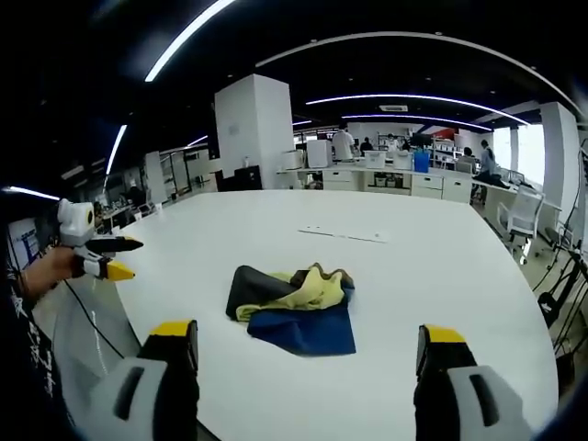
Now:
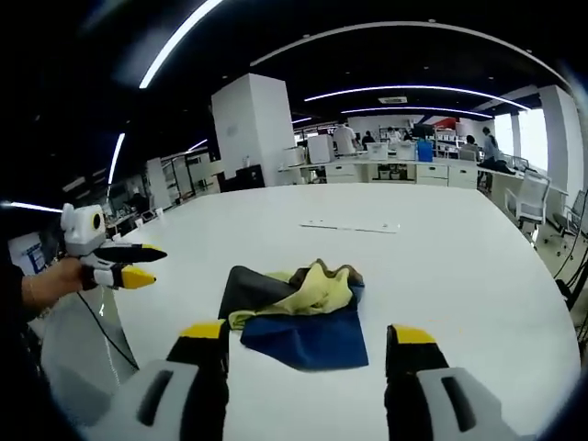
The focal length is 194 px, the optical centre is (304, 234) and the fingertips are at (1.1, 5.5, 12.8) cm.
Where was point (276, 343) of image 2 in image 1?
[278, 332]
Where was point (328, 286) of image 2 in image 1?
[323, 286]
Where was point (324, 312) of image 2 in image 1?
[319, 308]
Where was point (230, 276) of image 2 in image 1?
[236, 274]
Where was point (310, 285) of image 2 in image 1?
[308, 285]
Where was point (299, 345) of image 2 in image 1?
[298, 335]
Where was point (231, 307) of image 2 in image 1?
[238, 301]
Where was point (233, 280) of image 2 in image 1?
[240, 278]
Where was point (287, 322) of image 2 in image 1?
[288, 316]
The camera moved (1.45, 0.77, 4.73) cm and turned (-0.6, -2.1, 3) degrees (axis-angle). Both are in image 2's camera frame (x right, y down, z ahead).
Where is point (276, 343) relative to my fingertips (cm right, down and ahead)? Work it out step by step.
Same point in image 1: (278, 332)
Lens distortion: too large to triangulate
Estimated depth ~ 22.8 cm
Right of the camera ~ -3.7 cm
Down from the camera ~ 14.5 cm
From the fingertips = (right, down, depth) - fingertips = (-3.7, 14.5, 22.8) - (1.1, 5.5, 12.8) = (-4.8, 9.0, 10.0) cm
Between the fingers? no
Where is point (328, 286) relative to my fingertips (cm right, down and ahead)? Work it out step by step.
Same point in image 1: (323, 286)
Lens distortion: small
Corrected for the turn = (323, 286) rotated by (0.6, 2.1, -3) degrees = (333, 283)
Parallax in x = 333 - 328 = 5 px, too small to triangulate
Estimated depth ~ 26.3 cm
Right of the camera ~ 3.4 cm
Down from the camera ~ 7.2 cm
From the fingertips = (right, down, depth) - fingertips = (3.4, 7.2, 26.3) - (1.1, 5.5, 12.8) = (2.3, 1.7, 13.5) cm
Between the fingers? no
